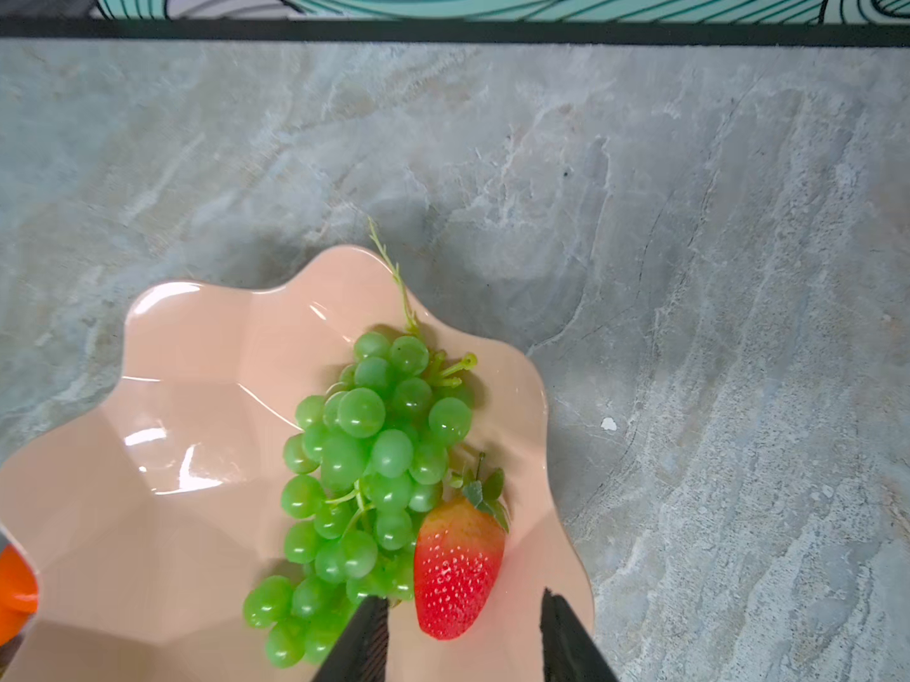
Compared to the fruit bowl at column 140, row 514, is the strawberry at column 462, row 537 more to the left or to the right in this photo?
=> right
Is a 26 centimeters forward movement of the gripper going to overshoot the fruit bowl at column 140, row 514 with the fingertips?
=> yes
